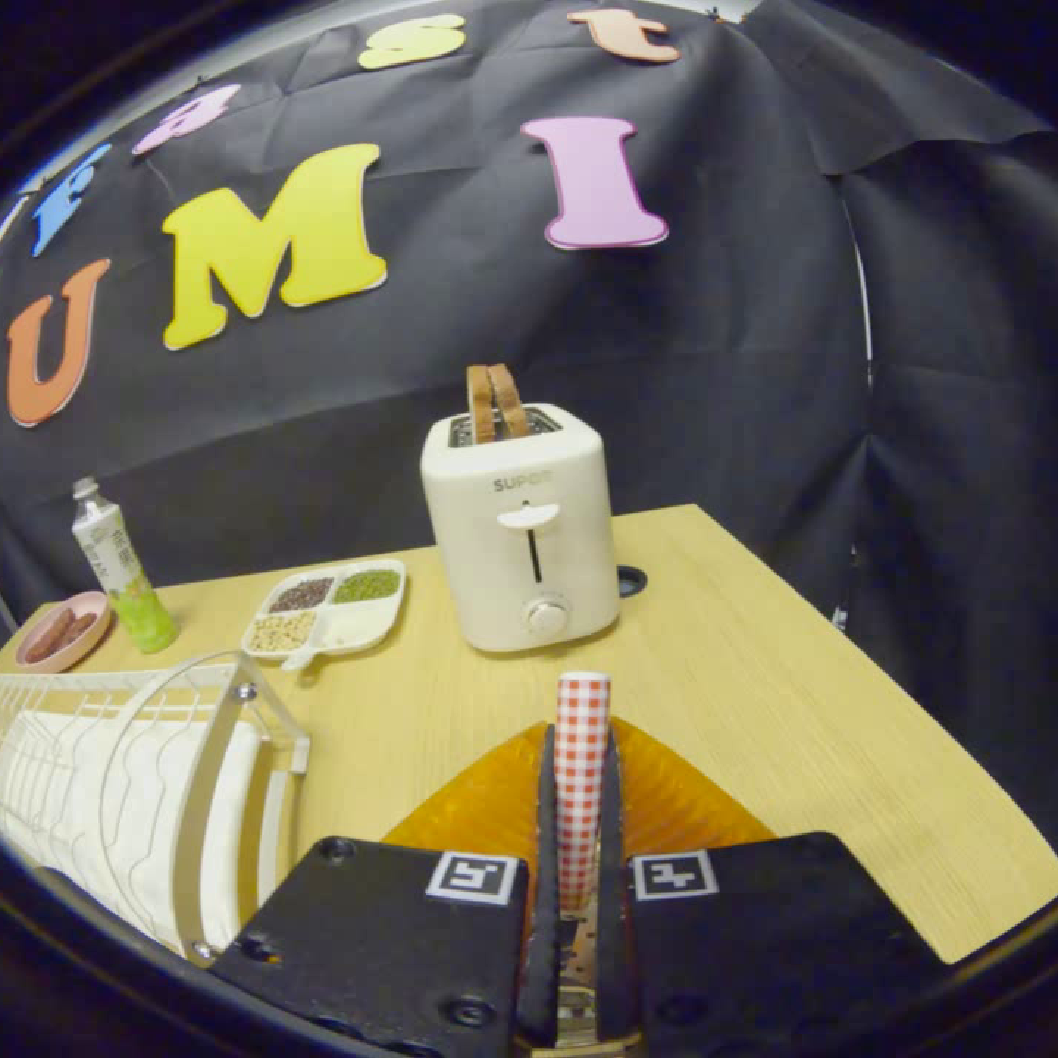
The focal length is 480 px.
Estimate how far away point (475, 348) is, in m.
0.512
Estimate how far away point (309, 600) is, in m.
0.400
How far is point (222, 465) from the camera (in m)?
0.492
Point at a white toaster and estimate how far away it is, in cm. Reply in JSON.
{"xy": [517, 501], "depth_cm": 26.7}
